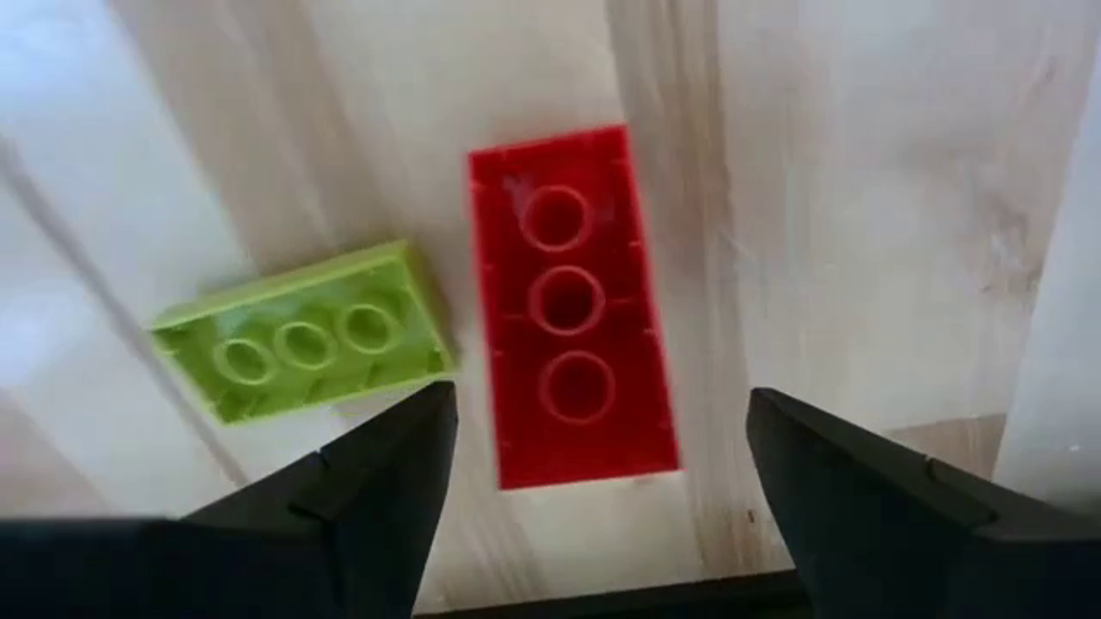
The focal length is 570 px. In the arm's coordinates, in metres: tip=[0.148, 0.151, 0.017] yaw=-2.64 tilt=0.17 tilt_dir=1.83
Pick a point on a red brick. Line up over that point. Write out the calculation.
Red brick: at (568, 308)
Where the gripper would land: (608, 407)
Offset right in the image ≈ -0.008 m
Offset up in the image ≈ 0.018 m
Image right, in the arm's axes = (cos(yaw), sin(yaw)) = (cos(-2.64), sin(-2.64)) = (-0.877, -0.481)
Image up, in the arm's axes = (-sin(yaw), cos(yaw)) = (0.481, -0.877)
Move = offset right * image right + offset up * image up = -0.008 * (-0.877, -0.481) + 0.018 * (0.481, -0.877) = (0.016, -0.012) m
Target = tip + move = (0.148, 0.151) + (0.016, -0.012) = (0.164, 0.139) m
Distance to move = sqrt(0.016^2 + (-0.012)^2) = 0.02000 m
Lined up already (within 0.02 m)? 0.02000 >= 0.02, so no
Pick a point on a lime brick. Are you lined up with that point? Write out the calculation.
Lime brick: at (308, 327)
Where the gripper would land: (608, 407)
Offset right in the image ≈ -0.069 m
Offset up in the image ≈ 0.001 m
Image right, in the arm's axes = (cos(yaw), sin(yaw)) = (cos(-2.64), sin(-2.64)) = (-0.877, -0.481)
Image up, in the arm's axes = (-sin(yaw), cos(yaw)) = (0.481, -0.877)
Move = offset right * image right + offset up * image up = -0.069 * (-0.877, -0.481) + 0.001 * (0.481, -0.877) = (0.061, 0.032) m
Target = tip + move = (0.148, 0.151) + (0.061, 0.032) = (0.209, 0.183) m
Distance to move = sqrt(0.061^2 + 0.032^2) = 0.069 m
Lined up (within 0.02 m)? 0.069 >= 0.02, so no
